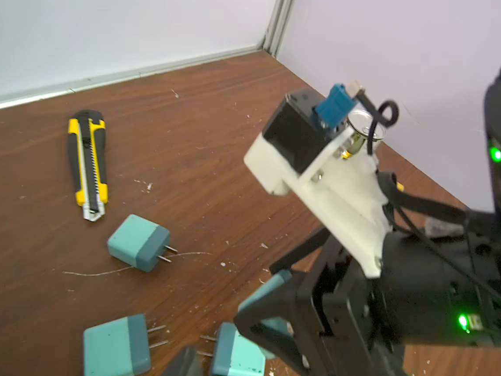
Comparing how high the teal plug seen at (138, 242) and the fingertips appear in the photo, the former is higher.
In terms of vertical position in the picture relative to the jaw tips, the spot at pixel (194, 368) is further down.
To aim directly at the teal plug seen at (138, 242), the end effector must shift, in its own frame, down.
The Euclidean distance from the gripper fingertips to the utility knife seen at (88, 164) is 33.9 cm.
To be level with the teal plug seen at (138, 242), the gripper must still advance 17.5 cm.
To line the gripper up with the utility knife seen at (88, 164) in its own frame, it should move 22.2 cm to the left and 4.7 cm down.
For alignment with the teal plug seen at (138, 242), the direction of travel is left.
